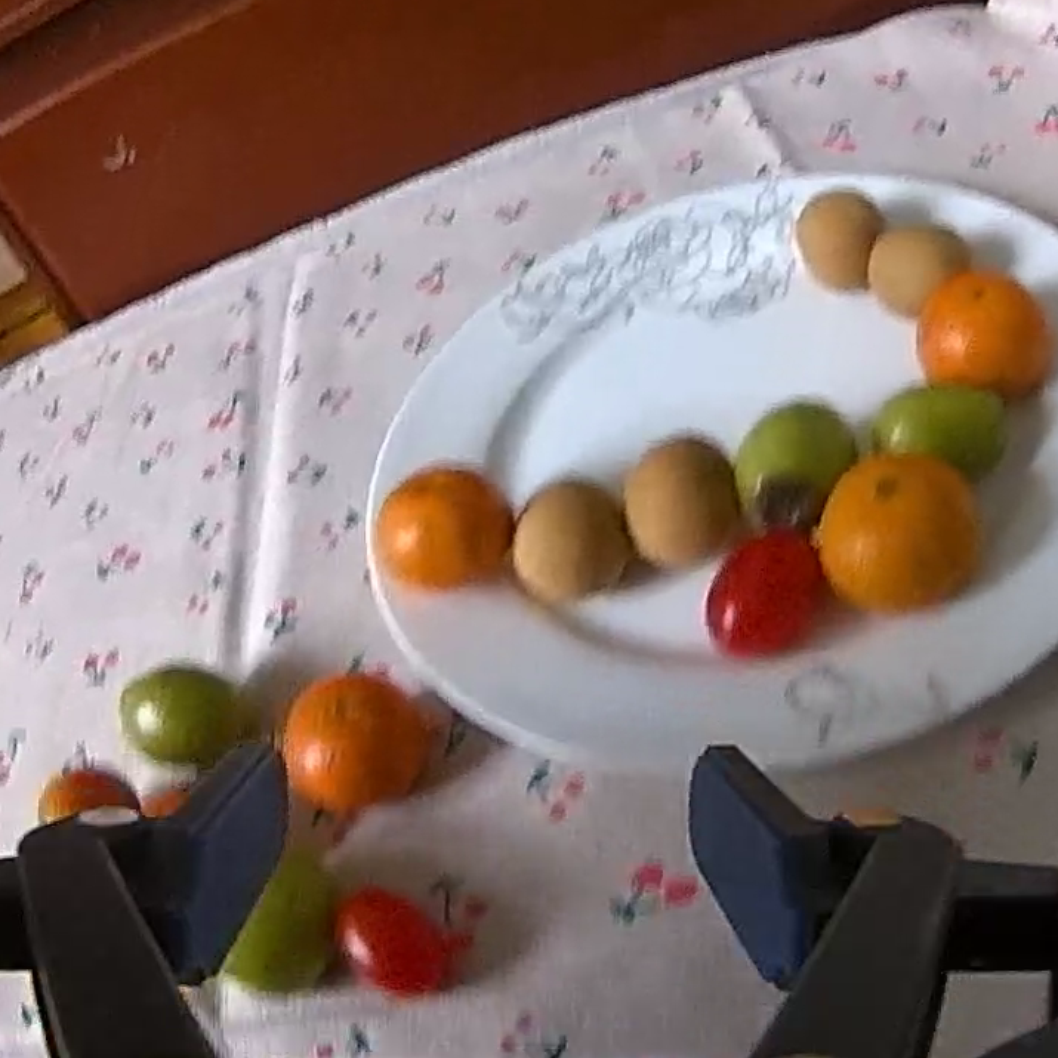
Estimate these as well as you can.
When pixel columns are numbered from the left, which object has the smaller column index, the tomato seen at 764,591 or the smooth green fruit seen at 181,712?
the smooth green fruit
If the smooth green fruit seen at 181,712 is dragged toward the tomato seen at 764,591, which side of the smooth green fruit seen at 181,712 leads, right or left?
right
